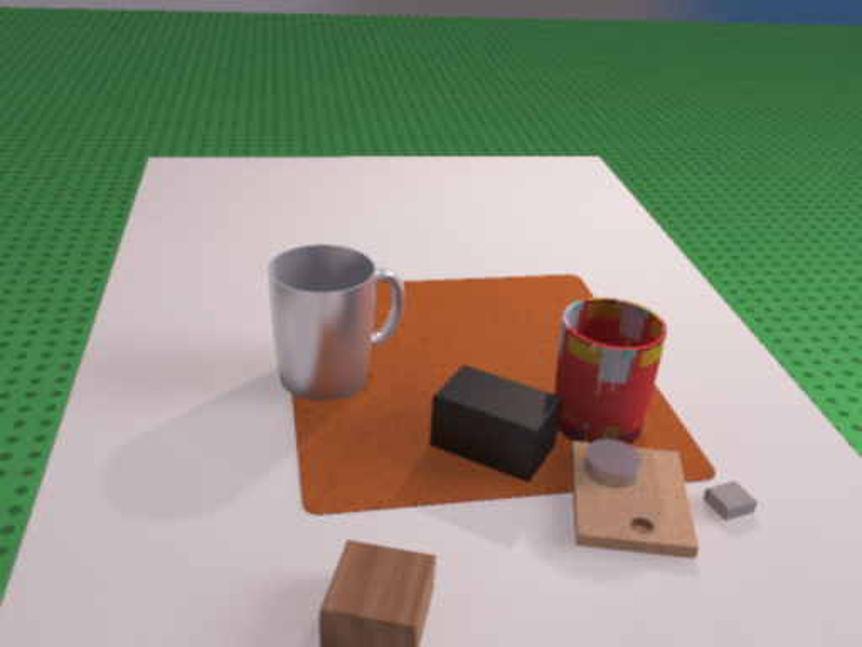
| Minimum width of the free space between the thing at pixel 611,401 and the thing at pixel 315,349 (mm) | 120 |
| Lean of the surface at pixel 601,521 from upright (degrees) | 90 |
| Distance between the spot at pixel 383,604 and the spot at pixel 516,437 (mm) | 151 |
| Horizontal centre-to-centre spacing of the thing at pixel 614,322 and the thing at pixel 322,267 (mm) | 198 |
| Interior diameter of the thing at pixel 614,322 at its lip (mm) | 62 |
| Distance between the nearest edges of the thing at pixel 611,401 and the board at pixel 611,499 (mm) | 5 |
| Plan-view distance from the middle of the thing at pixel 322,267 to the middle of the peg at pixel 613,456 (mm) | 218 |
